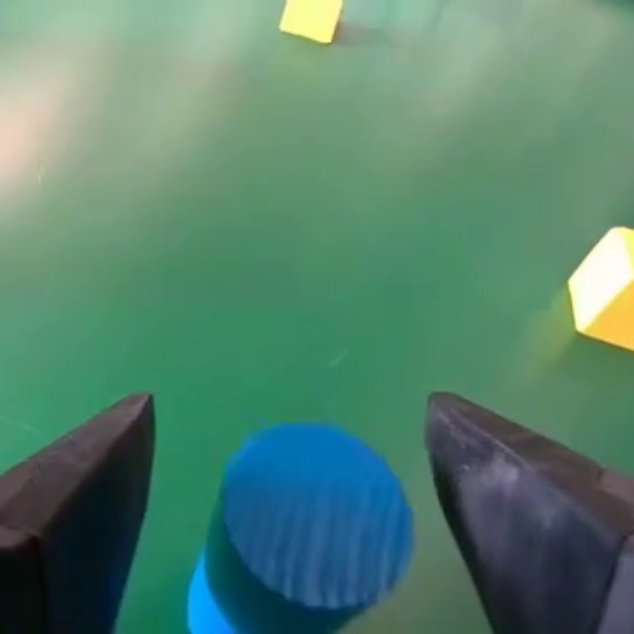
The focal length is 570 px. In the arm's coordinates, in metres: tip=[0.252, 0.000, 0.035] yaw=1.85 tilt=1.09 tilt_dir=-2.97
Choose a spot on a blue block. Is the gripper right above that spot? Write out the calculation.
Blue block: at (305, 527)
Where the gripper would land: (250, 520)
Gap right in the image ≈ -0.006 m, ignoring height (the point only appears right of the landing spot because of the viewpoint)
Gap up in the image ≈ -0.028 m
Image right, in the arm's axes = (cos(yaw), sin(yaw)) = (cos(1.85), sin(1.85)) = (-0.276, 0.961)
Image up, in the arm's axes = (-sin(yaw), cos(yaw)) = (-0.961, -0.276)
Move = gap right * image right + gap up * image up = -0.006 * (-0.276, 0.961) + (-0.028) * (-0.961, -0.276) = (0.029, 0.002) m
New position = tip + move = (0.252, 0.000) + (0.029, 0.002) = (0.281, 0.002) m
Length of the move = sqrt(0.029^2 + 0.002^2) = 0.029 m
Lined up (within 0.02 m)? 0.029 >= 0.02, so no
